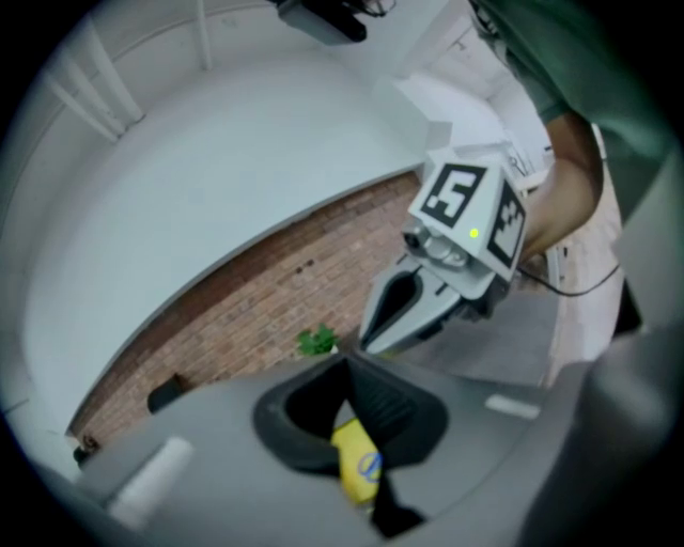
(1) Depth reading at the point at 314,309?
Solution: 75.8 cm.
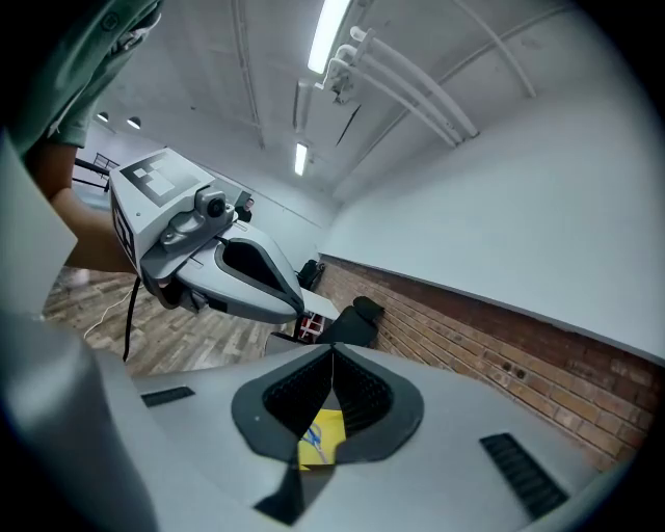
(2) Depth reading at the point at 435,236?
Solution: 76.2 cm.
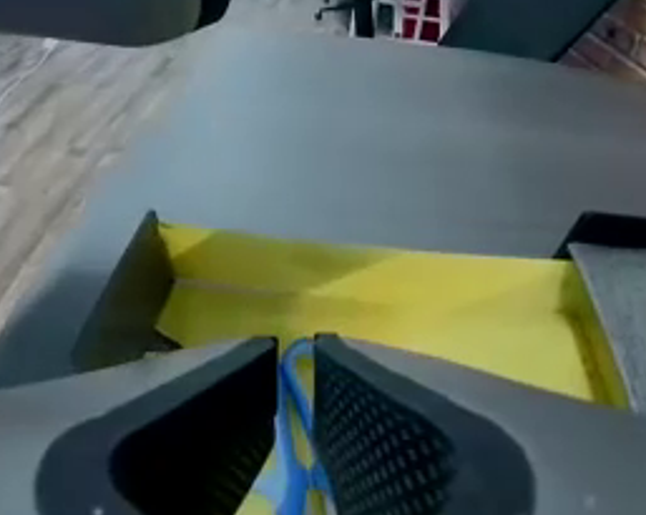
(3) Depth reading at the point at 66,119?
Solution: 145.7 cm.
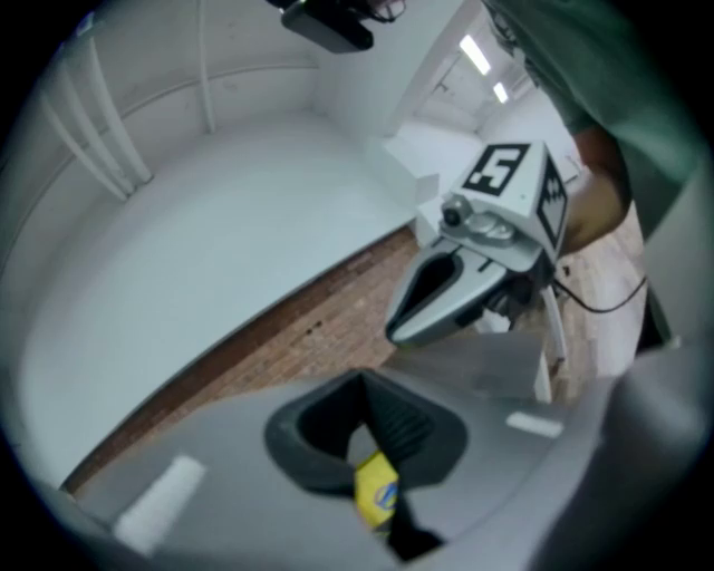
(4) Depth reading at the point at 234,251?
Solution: 60.6 cm.
